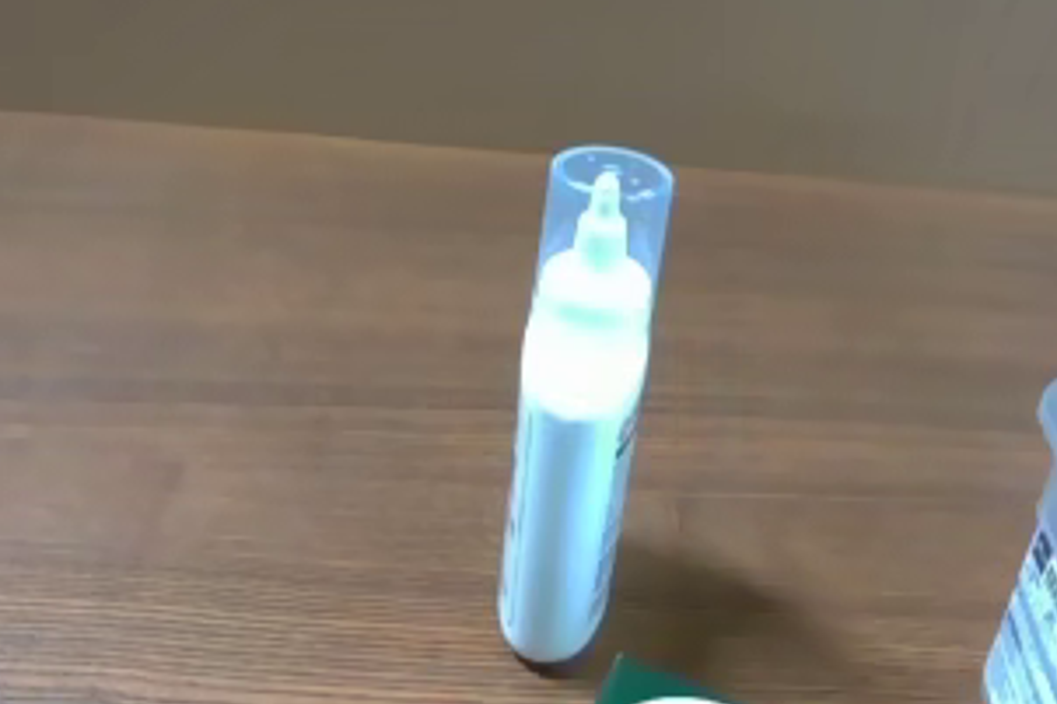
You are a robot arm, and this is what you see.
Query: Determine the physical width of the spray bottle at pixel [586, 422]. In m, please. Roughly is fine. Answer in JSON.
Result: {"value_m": 0.03}
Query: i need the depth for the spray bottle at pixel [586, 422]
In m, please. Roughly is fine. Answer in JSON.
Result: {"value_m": 0.27}
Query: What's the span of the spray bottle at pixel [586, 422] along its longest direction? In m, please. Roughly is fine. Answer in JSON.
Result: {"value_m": 0.14}
